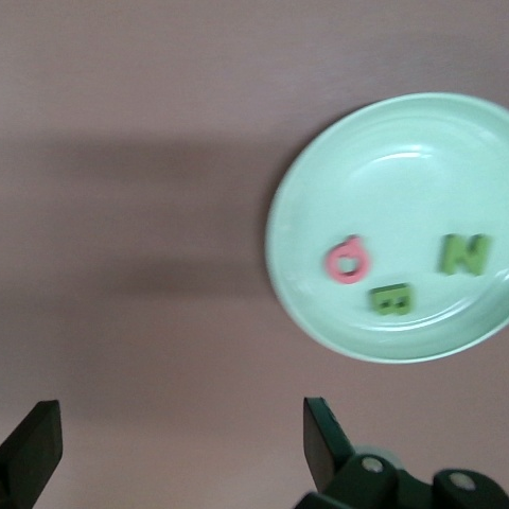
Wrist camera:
1. How far is the fingertip position from the plate near <408, 139>? A rough figure will do. Use a full sentence.
The gap between the jaw tips and the plate near <408, 139> is about 24 centimetres.
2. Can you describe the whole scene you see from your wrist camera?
A pale mint-green plate sits on a plain, pinkish-brown surface, with one pink and two green letter-shaped pieces on it. The dark jaws of the gripper show along the bottom edge, and soft shadows fall across the surface to the left of the plate.
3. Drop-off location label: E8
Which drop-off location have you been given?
The drop-off location is E8.
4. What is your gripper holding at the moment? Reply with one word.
Nothing.
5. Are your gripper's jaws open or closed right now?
Wide open.
